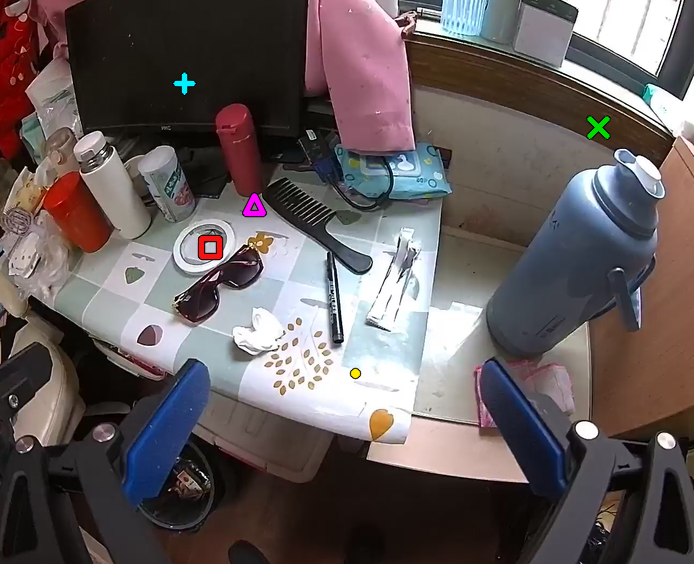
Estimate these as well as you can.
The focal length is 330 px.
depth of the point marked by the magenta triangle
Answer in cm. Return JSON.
{"value_cm": 53.3}

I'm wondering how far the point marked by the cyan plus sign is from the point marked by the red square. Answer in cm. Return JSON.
{"value_cm": 28.1}

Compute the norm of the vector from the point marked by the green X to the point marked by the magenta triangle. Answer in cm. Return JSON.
{"value_cm": 60.8}

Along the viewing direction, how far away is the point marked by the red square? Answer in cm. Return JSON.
{"value_cm": 48.6}

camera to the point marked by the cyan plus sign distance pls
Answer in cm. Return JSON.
{"value_cm": 42.5}

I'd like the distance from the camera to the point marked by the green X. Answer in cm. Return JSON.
{"value_cm": 39.7}

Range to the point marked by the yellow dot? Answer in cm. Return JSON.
{"value_cm": 38.6}

